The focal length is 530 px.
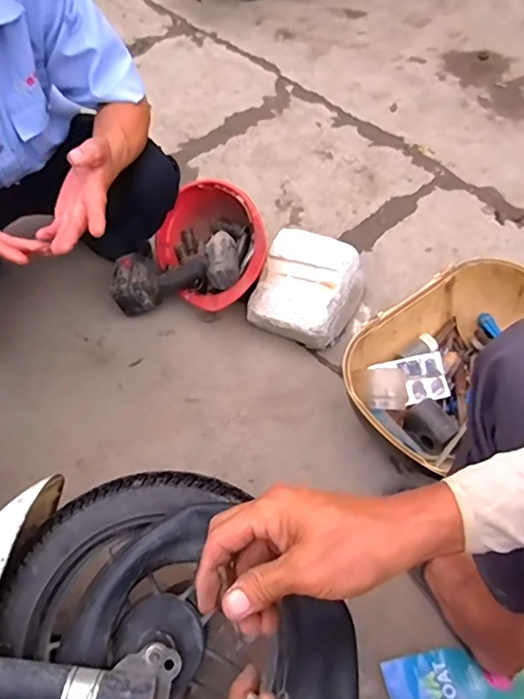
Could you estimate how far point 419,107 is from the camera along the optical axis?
141.3cm

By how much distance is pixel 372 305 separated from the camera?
107.9 centimetres

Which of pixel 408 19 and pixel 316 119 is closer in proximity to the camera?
pixel 316 119

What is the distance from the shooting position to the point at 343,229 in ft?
3.94

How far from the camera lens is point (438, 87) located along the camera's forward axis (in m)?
1.46

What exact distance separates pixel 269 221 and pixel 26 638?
93.3cm

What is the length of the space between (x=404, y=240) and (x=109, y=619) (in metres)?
0.93

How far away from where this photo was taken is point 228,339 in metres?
1.01

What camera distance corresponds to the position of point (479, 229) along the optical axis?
1.16 meters

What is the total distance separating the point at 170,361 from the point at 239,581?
26.51 inches

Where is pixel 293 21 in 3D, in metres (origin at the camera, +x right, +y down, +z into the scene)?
(0.100, -1.022, 1.648)

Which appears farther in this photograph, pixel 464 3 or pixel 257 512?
pixel 464 3

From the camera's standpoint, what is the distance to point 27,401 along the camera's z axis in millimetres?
938

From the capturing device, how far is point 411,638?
0.72 m

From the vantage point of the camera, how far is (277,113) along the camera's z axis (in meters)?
1.42

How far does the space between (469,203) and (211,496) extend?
96.4 centimetres

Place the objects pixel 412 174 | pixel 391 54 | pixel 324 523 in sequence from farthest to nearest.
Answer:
pixel 391 54 → pixel 412 174 → pixel 324 523

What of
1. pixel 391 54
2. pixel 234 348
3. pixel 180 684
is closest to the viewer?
pixel 180 684

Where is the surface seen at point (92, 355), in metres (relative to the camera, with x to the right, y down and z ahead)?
(-0.318, 0.012, 0.994)

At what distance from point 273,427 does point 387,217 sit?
23.82 inches

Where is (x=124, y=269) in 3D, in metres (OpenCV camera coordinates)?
(-0.260, -0.151, 1.004)

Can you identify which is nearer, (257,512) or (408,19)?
(257,512)

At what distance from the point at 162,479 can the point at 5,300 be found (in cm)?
65.6
